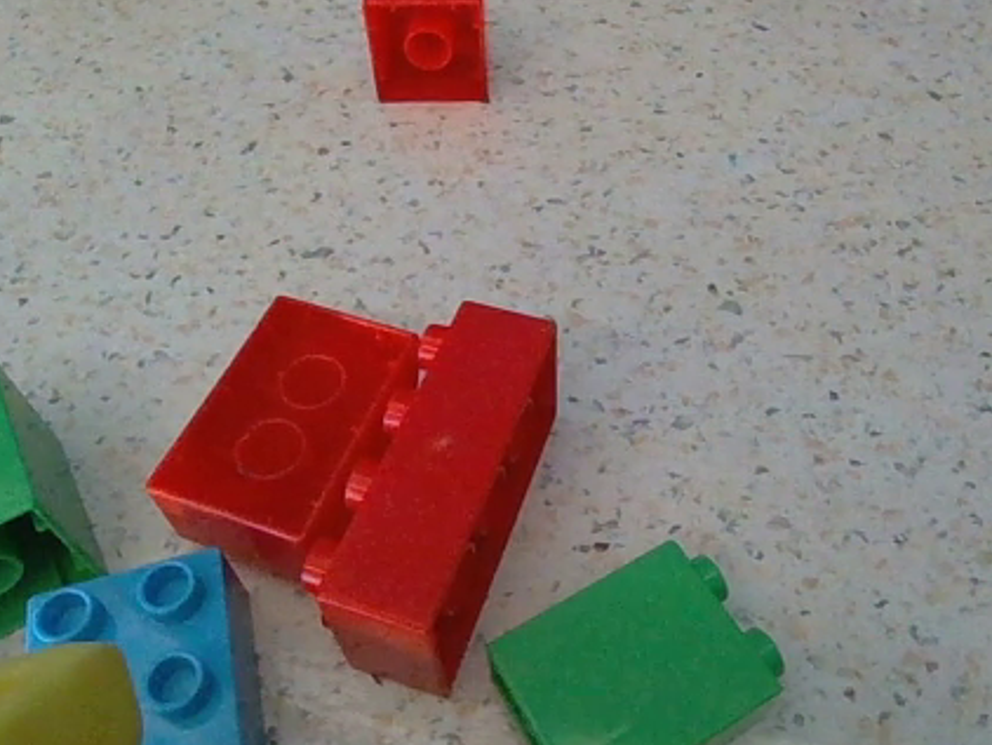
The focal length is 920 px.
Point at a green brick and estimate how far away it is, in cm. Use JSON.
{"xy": [633, 678], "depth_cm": 15.0}
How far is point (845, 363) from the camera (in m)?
0.209
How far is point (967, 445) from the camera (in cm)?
19.6
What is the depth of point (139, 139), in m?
0.250
